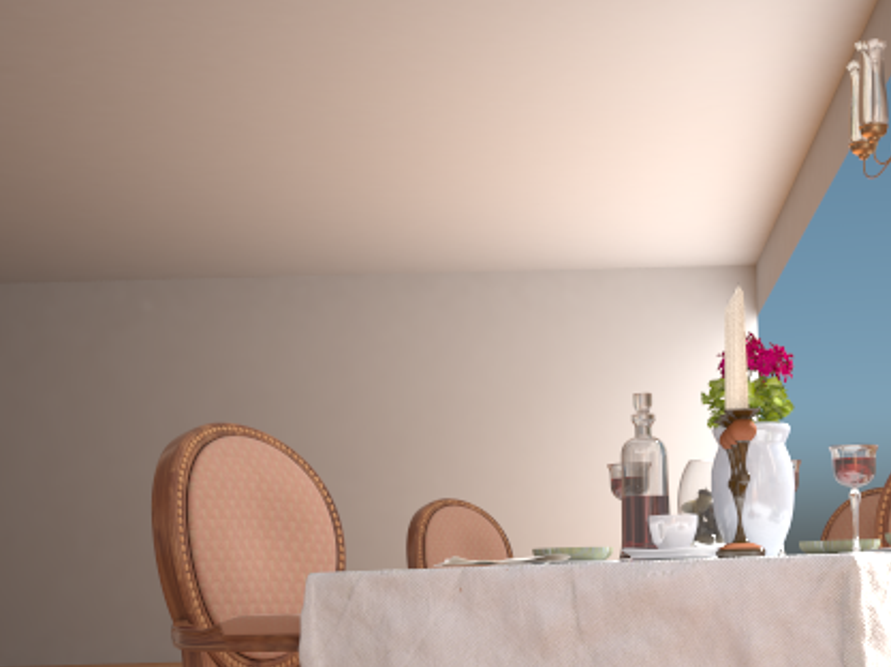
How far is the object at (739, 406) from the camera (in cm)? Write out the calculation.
Opposite edges: (738, 290), (738, 547)
Actual size: about 31.0 cm
Size in the image = 547 - 290 = 257 px
Focal length: about 1890 px
Depth = focal length * actual size / size in the image = 1890 * 31.0 / 257 = 228.0 cm
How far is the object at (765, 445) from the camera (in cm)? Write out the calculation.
Opposite edges: (750, 332), (754, 543)
Actual size: about 27.5 cm
Size in the image = sqrt((754 - 750)^2 + (543 - 332)^2) = 211 px
Depth = focal length * actual size / size in the image = 1890 * 27.5 / 211 = 246.3 cm
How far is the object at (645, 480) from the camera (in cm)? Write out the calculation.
Opposite edges: (636, 393), (647, 548)
Actual size: about 20.5 cm
Size in the image = sqrt((647 - 636)^2 + (548 - 393)^2) = 155 px
Depth = focal length * actual size / size in the image = 1890 * 20.5 / 155 = 250.0 cm
